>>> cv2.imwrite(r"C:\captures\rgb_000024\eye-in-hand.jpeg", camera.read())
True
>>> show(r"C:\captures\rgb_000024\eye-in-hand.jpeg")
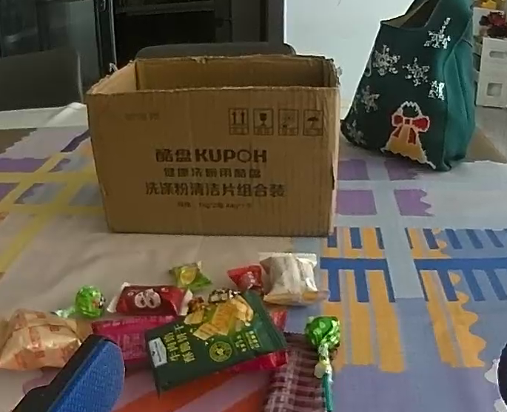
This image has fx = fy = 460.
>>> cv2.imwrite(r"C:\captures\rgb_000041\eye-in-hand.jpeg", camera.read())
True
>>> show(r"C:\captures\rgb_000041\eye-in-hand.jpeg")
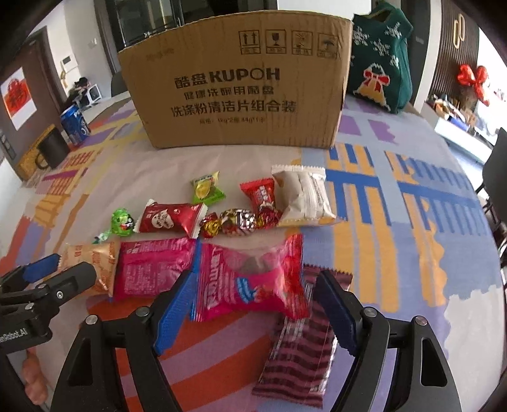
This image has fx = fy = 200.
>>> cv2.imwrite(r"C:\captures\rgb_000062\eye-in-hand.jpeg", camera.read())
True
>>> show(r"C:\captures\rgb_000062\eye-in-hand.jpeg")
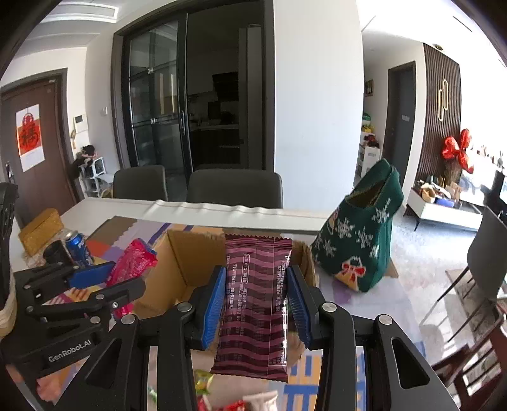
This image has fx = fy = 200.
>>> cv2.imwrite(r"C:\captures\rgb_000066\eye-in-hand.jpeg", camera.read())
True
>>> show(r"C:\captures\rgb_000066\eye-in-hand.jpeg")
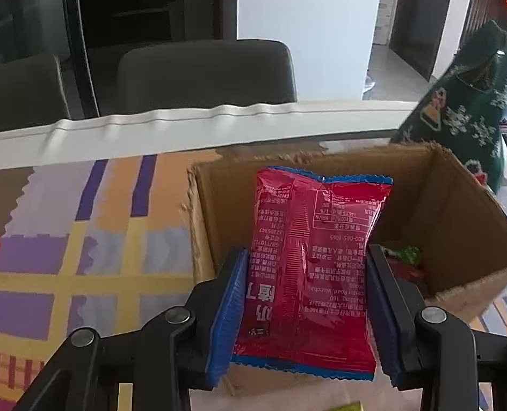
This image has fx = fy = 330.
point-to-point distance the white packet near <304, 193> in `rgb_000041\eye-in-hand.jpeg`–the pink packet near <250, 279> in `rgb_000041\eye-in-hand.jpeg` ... 7 cm.
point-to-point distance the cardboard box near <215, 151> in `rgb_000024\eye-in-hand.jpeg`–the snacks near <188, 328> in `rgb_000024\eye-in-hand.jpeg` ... 17 cm.
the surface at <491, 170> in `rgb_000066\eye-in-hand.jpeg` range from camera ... 35 cm.
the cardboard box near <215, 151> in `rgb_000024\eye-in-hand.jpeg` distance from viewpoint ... 40 cm.
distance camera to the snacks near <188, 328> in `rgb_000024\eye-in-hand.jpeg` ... 29 cm.
